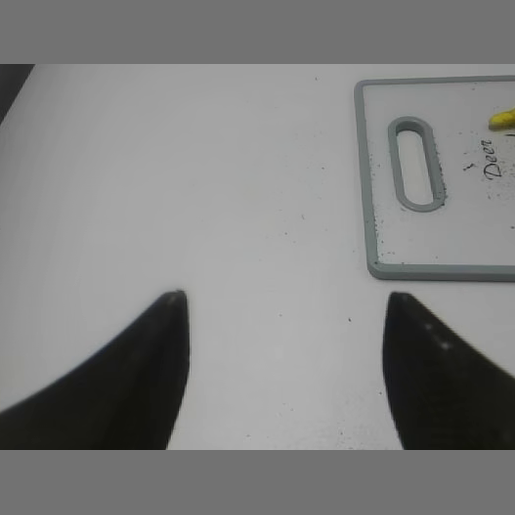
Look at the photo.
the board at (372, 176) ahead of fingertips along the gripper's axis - 30.3 cm
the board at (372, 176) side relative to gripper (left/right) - Right
